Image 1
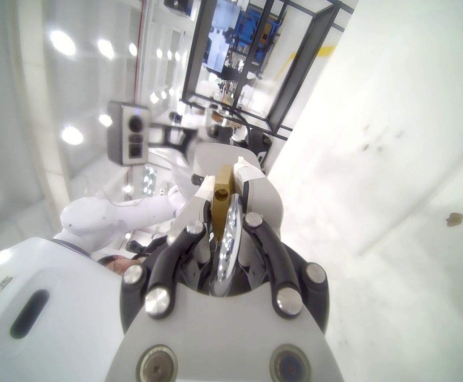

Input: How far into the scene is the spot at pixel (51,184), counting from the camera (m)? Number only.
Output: 2.9
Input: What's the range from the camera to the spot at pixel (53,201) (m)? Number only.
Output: 3.0
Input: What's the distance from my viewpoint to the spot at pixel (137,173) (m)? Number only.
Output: 5.2
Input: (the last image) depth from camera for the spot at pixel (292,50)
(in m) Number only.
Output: 2.9
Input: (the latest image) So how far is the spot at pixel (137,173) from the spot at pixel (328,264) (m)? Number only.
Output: 5.7
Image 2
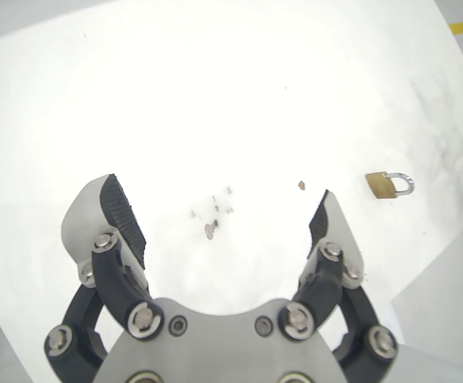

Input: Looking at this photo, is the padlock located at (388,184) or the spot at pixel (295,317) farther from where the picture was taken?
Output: padlock located at (388,184)
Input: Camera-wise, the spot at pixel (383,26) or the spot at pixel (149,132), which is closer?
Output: spot at pixel (149,132)
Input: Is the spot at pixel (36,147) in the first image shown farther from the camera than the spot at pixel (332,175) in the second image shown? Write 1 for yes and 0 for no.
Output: 1
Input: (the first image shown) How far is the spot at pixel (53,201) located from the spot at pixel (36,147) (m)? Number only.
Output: 1.0
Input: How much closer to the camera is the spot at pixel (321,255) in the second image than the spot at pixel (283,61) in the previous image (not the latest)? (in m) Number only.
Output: 3.1
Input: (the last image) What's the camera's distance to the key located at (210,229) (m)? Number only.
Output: 0.3
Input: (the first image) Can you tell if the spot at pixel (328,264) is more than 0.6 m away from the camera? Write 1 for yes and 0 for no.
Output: 0
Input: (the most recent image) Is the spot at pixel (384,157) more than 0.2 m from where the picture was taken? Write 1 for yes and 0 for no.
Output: 1
